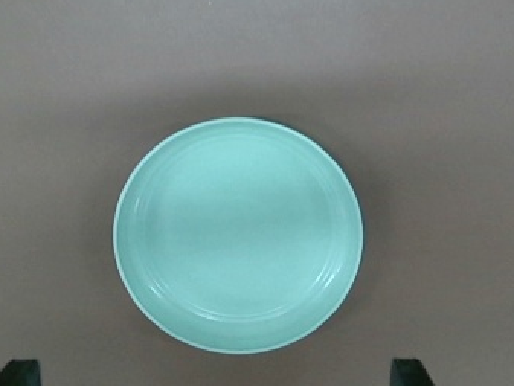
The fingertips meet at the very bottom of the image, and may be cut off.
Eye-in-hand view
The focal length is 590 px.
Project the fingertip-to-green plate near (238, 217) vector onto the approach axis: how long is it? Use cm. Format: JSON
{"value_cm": 32.5}
